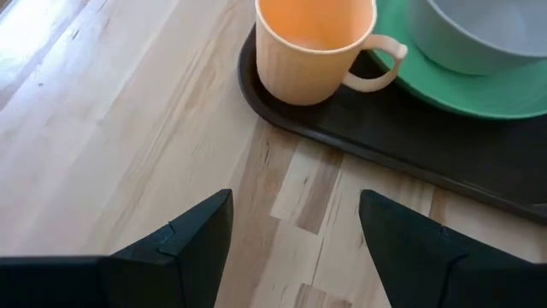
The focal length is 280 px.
forward reach from the jaw tips to the mug at (314,35): 19.0 centimetres
